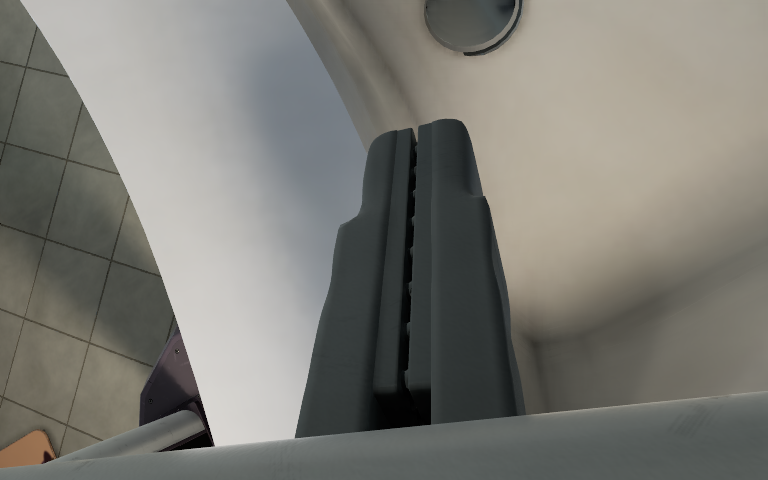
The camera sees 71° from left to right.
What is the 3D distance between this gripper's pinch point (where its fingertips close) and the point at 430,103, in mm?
201

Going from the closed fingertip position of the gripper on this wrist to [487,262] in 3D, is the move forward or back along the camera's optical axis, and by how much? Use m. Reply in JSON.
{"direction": "back", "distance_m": 0.062}

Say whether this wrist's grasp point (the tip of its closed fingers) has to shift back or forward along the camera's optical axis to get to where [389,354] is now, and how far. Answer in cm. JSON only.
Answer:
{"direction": "back", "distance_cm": 6.9}

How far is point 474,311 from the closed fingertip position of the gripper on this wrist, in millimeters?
80

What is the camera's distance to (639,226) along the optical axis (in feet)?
0.99

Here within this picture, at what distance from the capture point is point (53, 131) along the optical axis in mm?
1369

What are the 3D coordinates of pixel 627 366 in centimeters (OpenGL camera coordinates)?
(12.1, -6.3, -26.7)

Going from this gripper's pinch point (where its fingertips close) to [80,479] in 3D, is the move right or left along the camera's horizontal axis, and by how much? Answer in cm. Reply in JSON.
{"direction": "left", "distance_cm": 4.3}

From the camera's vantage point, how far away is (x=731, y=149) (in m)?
0.30

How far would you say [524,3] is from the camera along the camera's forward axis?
0.34m

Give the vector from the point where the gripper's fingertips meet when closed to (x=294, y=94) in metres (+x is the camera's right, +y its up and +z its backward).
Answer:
(-0.053, 0.037, -0.106)

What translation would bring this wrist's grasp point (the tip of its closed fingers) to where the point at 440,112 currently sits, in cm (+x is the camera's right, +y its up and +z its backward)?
(2.4, 5.0, -19.3)

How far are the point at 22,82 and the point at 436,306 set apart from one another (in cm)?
168.9

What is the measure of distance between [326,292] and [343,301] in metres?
0.16

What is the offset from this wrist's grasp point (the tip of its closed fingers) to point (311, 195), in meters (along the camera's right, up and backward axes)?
(-0.044, -0.010, -0.100)

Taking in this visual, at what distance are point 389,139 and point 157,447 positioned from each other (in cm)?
82.1

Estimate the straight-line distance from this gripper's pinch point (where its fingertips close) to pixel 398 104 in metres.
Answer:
0.18

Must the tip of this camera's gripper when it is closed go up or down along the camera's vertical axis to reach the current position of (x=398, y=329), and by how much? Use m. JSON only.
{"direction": "down", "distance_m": 0.043}

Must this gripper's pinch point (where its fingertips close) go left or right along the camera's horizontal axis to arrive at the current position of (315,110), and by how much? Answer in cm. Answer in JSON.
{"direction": "left", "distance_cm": 4.3}

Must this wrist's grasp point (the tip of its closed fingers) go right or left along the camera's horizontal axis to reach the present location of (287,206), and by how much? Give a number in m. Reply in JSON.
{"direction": "left", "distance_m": 0.056}
